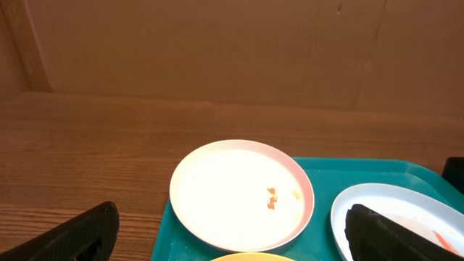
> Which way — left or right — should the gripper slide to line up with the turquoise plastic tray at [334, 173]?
Right
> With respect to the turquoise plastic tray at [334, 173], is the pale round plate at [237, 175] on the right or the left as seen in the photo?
Left
